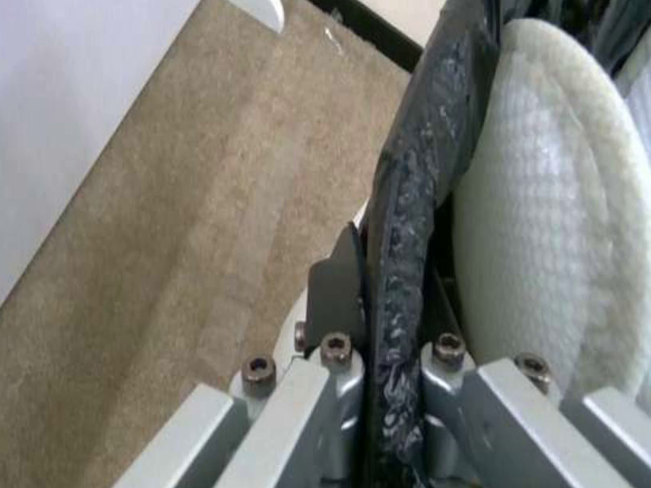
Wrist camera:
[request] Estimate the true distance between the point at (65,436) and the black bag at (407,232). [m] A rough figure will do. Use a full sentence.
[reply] The point at (65,436) and the black bag at (407,232) are 0.44 metres apart.
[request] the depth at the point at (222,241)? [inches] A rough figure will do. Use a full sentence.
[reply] The range from the camera to the point at (222,241) is 21 inches.
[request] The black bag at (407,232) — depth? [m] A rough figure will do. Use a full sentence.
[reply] The camera sees the black bag at (407,232) at a depth of 0.10 metres.
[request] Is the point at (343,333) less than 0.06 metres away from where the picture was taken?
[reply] no
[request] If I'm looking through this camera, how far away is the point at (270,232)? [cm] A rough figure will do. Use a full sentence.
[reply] The point at (270,232) lies at roughly 57 centimetres from the camera.
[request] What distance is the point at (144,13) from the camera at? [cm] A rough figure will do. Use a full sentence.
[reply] In this image, the depth of the point at (144,13) is roughly 51 centimetres.
